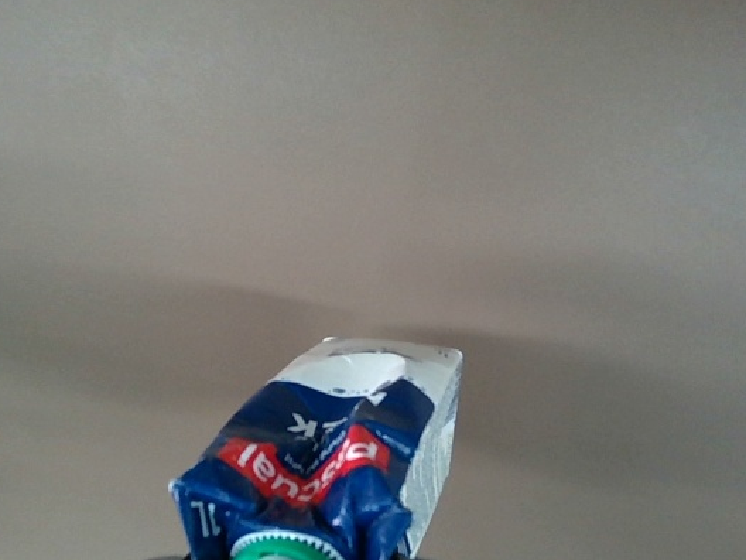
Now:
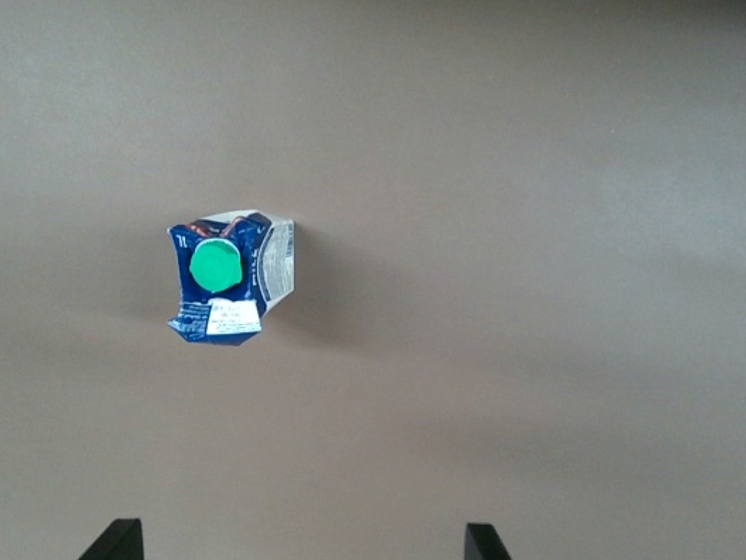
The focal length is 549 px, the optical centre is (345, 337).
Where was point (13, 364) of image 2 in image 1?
[116, 445]
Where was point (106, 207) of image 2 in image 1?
[237, 251]
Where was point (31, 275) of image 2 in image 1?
[138, 338]
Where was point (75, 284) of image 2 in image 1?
[195, 351]
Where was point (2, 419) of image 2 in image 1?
[103, 507]
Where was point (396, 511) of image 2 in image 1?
out of view
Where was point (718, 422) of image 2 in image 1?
out of view
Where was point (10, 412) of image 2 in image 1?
[113, 500]
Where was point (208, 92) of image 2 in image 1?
[387, 90]
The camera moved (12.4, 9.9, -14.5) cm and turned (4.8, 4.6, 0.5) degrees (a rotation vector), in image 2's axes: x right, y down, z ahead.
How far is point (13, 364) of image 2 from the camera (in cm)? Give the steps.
Match in image 1: (116, 445)
Lens distortion: small
Corrected for the turn = (116, 445) rotated by (-4.8, -4.6, -0.5) degrees = (58, 501)
Parallax in y = 501 − 364 = 137 px
Pixels from centre = 501 − 337 = 164 px
Depth = (focal length × move down − pixels from centre × move ahead) ÷ parallax = (549 × 9.9 − 164 × (-14.5)) ÷ 137 = (5435.1 − (-2378)) ÷ 137 = 7813.1 ÷ 137 = 57.0 cm
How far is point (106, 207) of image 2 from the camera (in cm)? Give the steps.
Match in image 1: (237, 251)
Lens distortion: small
Corrected for the turn = (237, 251) rotated by (-4.8, -4.6, -0.5) degrees = (191, 298)
Parallax in y = 298 − 207 = 91 px
Pixels from centre = 298 − 337 = -39 px
Depth = (focal length × move down − pixels from centre × move ahead) ÷ parallax = (549 × 9.9 − (-39) × (-14.5)) ÷ 91 = (5435.1 − 565.5) ÷ 91 = 4869.6 ÷ 91 = 53.5 cm
